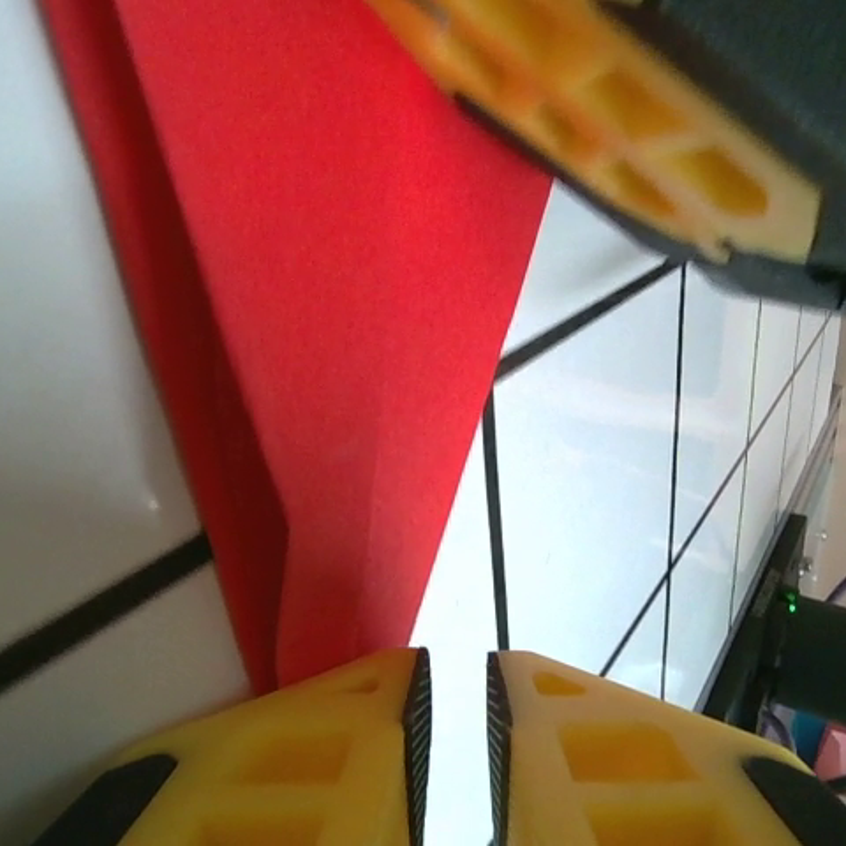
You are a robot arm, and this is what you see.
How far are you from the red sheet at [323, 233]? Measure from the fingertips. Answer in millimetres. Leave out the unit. 60
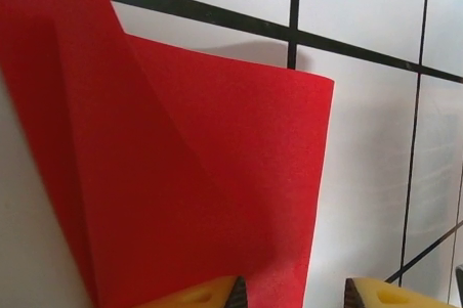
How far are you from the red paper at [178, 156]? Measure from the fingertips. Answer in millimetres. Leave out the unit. 42
